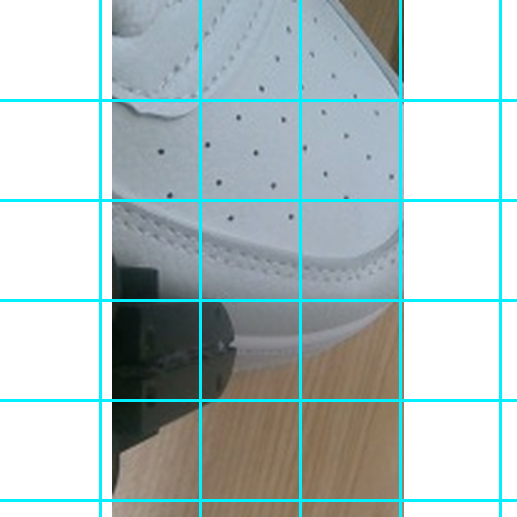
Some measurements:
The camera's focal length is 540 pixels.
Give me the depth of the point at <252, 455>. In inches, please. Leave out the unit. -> 5.9
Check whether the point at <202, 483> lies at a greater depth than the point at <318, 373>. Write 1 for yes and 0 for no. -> 0
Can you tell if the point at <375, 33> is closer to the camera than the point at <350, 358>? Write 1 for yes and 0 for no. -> 0
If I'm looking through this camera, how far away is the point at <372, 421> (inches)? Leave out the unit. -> 6.9
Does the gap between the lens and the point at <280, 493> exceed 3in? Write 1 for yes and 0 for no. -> 1
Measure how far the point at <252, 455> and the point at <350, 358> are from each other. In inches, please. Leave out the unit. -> 1.9
